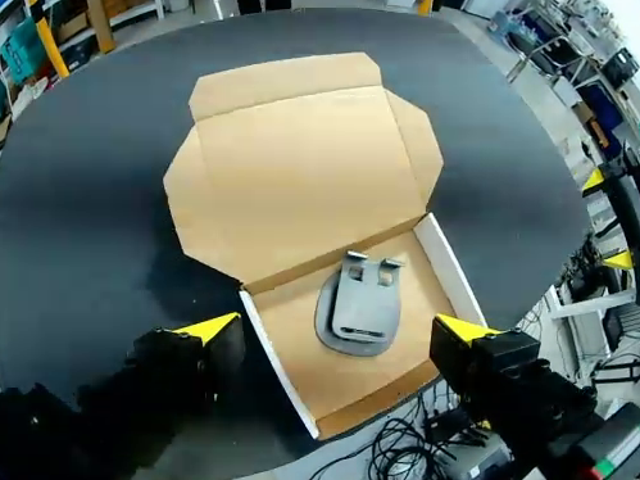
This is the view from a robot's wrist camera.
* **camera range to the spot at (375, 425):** 79.1 centimetres.
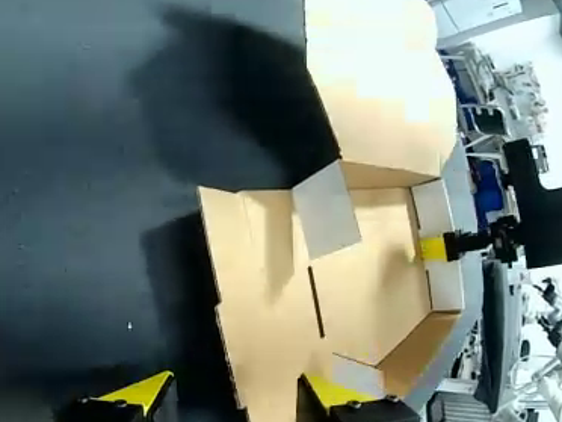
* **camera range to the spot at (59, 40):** 10.8 centimetres.
